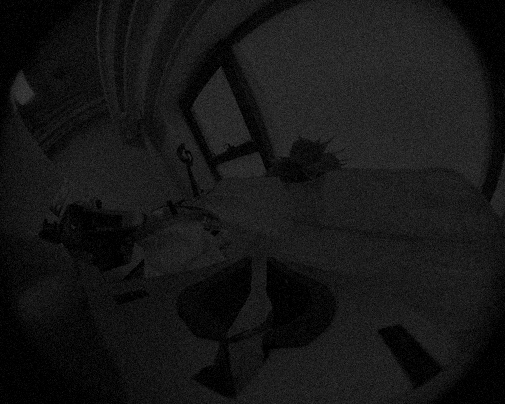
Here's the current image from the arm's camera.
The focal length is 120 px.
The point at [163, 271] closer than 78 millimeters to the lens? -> No.
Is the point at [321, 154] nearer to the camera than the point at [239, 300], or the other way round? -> The point at [239, 300].
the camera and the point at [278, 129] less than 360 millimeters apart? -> No.
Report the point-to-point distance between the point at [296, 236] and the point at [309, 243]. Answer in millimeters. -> 32 millimeters.
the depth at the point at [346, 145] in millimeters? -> 580 millimeters.
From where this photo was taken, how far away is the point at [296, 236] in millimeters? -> 231 millimeters.
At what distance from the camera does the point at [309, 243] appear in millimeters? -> 205 millimeters.
